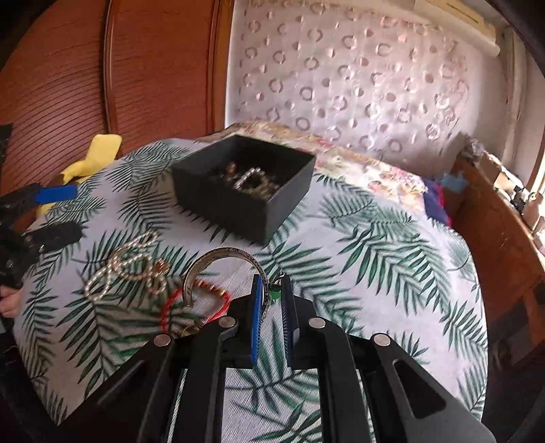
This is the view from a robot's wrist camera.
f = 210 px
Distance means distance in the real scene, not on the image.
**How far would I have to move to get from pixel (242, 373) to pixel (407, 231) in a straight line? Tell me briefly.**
From pixel (242, 373) to pixel (407, 231) it is 266 mm.

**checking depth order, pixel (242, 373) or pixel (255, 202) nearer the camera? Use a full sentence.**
Of the two, pixel (242, 373) and pixel (255, 202), the one nearest the camera is pixel (242, 373).

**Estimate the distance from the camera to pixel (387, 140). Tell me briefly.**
The scene depth at pixel (387, 140) is 1635 mm.

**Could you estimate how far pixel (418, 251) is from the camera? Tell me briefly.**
Along the camera's viewing axis, pixel (418, 251) is 222 mm out.

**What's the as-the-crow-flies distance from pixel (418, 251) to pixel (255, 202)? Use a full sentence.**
The segment joining pixel (418, 251) and pixel (255, 202) has a length of 215 mm.

